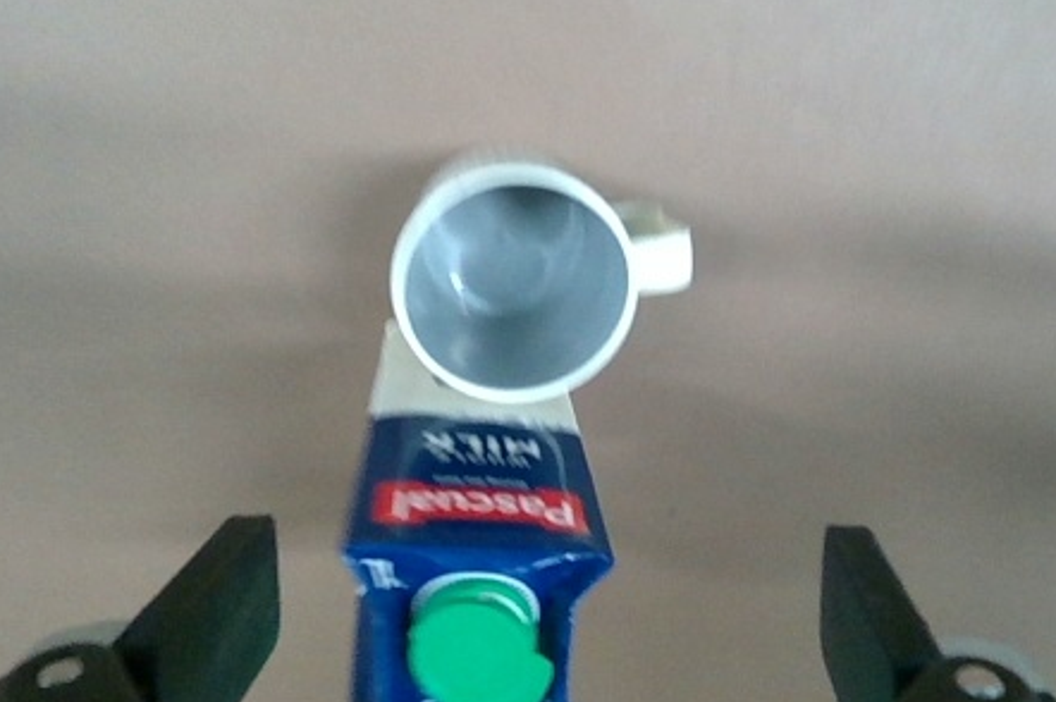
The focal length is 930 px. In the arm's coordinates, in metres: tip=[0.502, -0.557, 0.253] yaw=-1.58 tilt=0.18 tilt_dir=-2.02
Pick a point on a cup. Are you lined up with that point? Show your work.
Cup: at (519, 273)
Where the gripper would land: (493, 275)
Gap right in the image: about 0.012 m
Gap up in the image: about 0.001 m
Image right, in the arm's axes = (cos(yaw), sin(yaw)) = (cos(-1.58), sin(-1.58)) = (-0.009, -1.000)
Image up, in the arm's axes = (-sin(yaw), cos(yaw)) = (1.000, -0.009)
Move = gap right * image right + gap up * image up = 0.012 * (-0.009, -1.000) + 0.001 * (1.000, -0.009) = (0.001, -0.012) m
Target = tip + move = (0.502, -0.557) + (0.001, -0.012) = (0.503, -0.569) m
Distance to move = sqrt(0.001^2 + (-0.012)^2) = 0.012 m
Lined up (within 0.02 m)? 0.012 < 0.02, so yes
